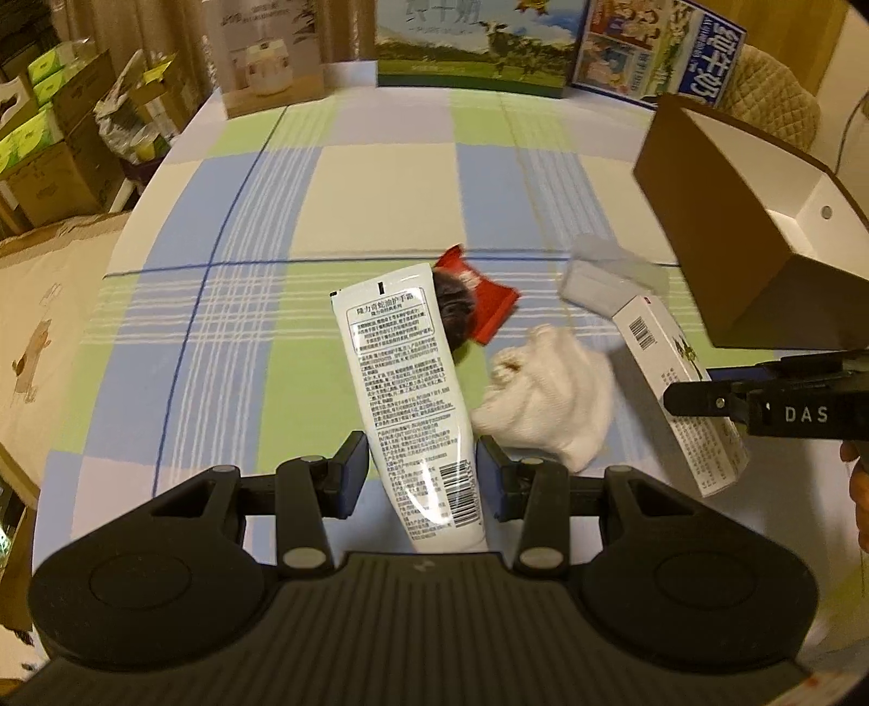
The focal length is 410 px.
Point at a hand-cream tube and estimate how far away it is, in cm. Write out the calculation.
Position in the image: (404, 391)
Endpoints: (365, 429), (463, 404)
Size in the image = sqrt((463 - 365)^2 + (429 - 404)^2) = 101 px
Real size ≈ 3.9 cm
Distance = focal length * real size / size in the image = 410 * 3.9 / 101 = 15.8 cm
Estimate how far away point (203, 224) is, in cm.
32.9
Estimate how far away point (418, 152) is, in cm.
39.1
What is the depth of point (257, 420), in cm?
23.7
